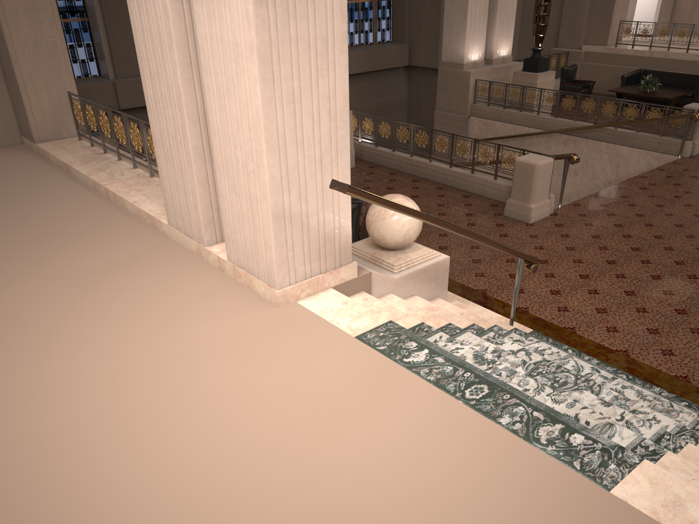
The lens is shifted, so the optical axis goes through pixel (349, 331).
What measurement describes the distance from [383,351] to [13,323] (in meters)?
2.59

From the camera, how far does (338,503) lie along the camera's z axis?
107 inches

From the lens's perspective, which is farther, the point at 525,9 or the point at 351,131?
the point at 525,9

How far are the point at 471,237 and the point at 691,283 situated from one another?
142 inches

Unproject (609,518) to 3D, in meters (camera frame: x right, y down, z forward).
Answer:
(1.14, 0.82, 2.62)

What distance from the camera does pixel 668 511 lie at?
265 cm

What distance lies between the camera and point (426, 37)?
2026 cm

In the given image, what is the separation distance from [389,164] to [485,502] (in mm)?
8655

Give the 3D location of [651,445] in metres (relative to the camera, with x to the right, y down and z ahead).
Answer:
(1.61, 0.61, 3.21)

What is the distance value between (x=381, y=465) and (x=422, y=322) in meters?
1.65

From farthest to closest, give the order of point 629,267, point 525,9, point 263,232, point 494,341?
point 525,9 > point 629,267 > point 494,341 > point 263,232

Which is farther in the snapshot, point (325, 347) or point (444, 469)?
point (325, 347)

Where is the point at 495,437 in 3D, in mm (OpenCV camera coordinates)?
(751, 547, 3084)

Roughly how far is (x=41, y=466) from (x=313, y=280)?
2.18 m

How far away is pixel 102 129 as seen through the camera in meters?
7.36

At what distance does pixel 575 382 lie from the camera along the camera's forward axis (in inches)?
162

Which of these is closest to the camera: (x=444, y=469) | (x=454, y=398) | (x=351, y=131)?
(x=444, y=469)

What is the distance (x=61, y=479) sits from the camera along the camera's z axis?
9.47ft

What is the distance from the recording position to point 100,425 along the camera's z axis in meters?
3.23

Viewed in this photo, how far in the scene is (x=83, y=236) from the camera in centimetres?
553

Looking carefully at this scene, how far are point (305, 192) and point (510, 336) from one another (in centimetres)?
205

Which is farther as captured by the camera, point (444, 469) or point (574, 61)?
point (574, 61)

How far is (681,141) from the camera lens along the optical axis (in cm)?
1072
